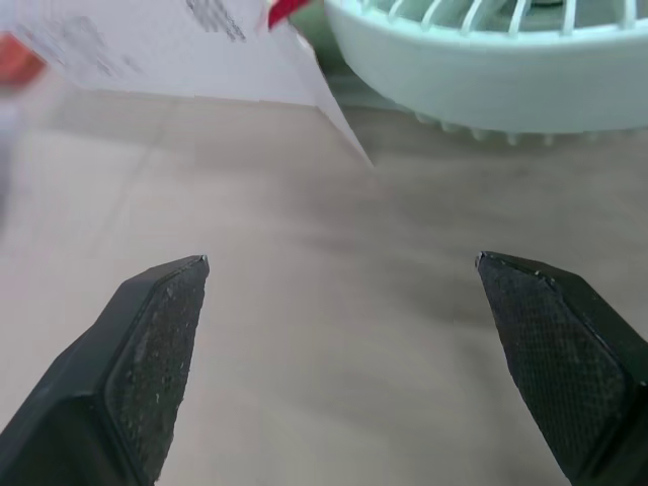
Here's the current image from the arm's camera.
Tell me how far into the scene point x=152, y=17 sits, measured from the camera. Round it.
about 20 cm
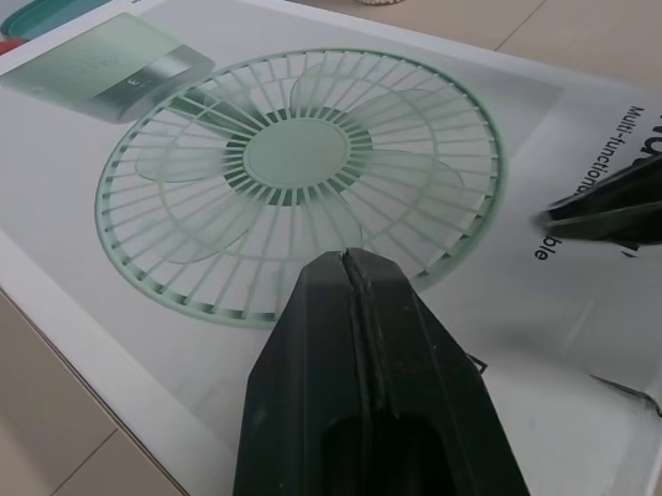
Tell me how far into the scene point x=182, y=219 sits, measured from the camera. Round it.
about 12 cm
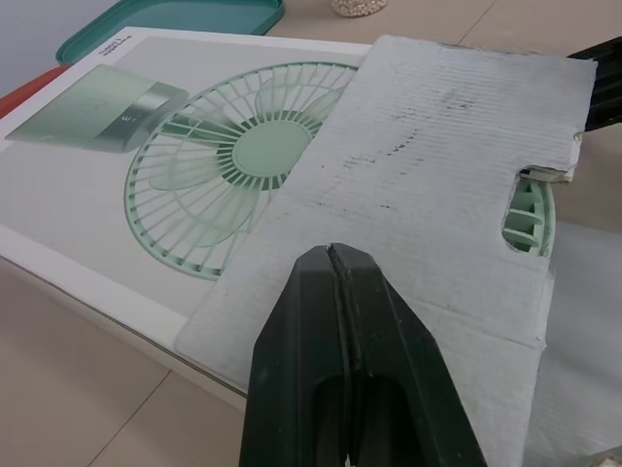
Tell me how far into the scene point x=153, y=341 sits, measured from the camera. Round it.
about 10 cm
